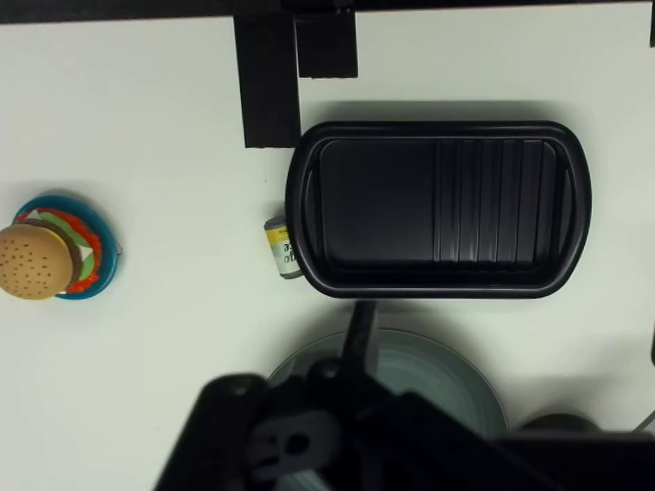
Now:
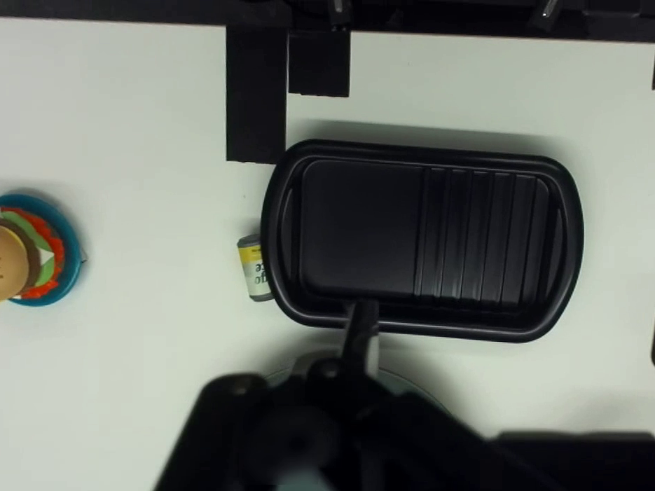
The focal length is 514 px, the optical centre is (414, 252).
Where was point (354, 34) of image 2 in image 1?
[358, 15]
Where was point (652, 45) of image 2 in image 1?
[648, 4]
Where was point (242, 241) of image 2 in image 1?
[268, 224]
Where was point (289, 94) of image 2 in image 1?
[300, 79]
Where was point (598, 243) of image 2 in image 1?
[605, 199]
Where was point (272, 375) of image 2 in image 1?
[308, 346]
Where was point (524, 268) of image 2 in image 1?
[536, 228]
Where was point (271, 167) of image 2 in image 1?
[290, 151]
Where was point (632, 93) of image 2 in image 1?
[629, 52]
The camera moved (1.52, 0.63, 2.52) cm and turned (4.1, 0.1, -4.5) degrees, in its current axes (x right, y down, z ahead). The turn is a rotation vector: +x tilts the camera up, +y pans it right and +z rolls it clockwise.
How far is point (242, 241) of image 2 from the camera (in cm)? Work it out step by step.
Match in image 1: (268, 224)
Lens distortion: small
Corrected for the turn = (268, 224) rotated by (-4.1, -0.1, 4.5) degrees = (269, 249)
Disparity in x = 269 - 242 = 27 px
Pixels from centre = 269 - 414 = -145 px
Depth = (focal length · move right - pixels from centre · move ahead) / disparity = (514 · 1.52 - (-145) · 2.52) / 27 = (781.28 - (-365.4)) / 27 = 1146.68 / 27 = 42.5 cm
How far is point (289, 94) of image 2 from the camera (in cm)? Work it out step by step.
Match in image 1: (300, 79)
Lens distortion: small
Corrected for the turn = (300, 79) rotated by (-4.1, -0.1, 4.5) degrees = (314, 111)
Disparity in x = 314 - 289 = 25 px
Pixels from centre = 314 - 414 = -100 px
Depth = (focal length · move right - pixels from centre · move ahead) / disparity = (514 · 1.52 - (-100) · 2.52) / 25 = (781.28 - (-252)) / 25 = 1033.28 / 25 = 41.3 cm
